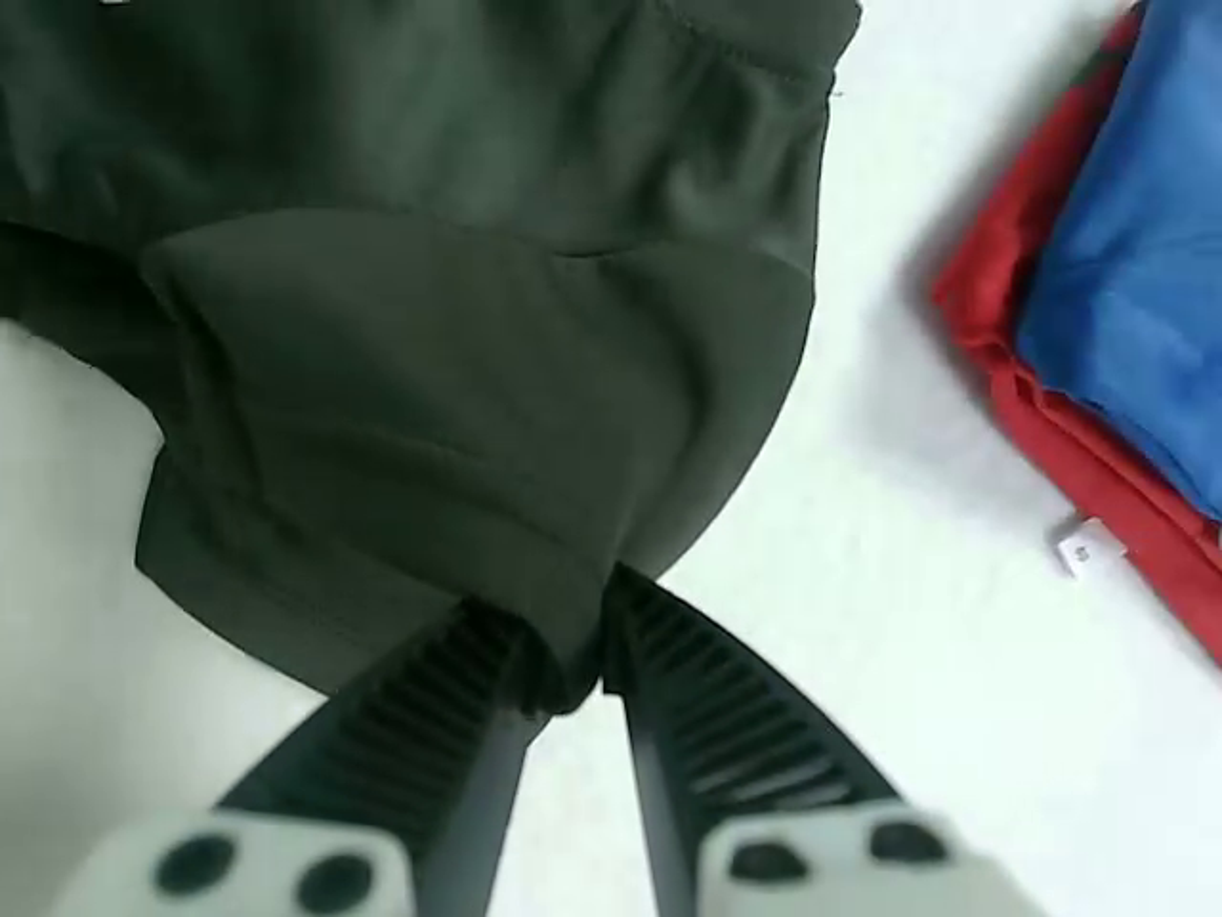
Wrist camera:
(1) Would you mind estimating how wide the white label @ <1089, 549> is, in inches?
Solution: 0.6
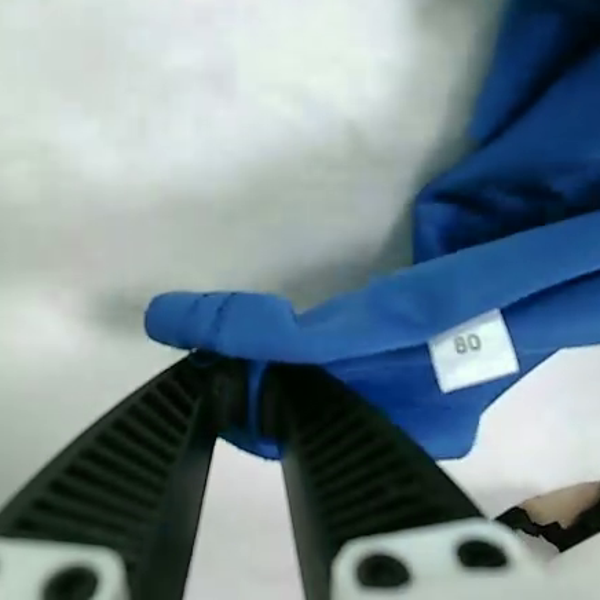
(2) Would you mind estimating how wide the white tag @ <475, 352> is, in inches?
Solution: 0.6
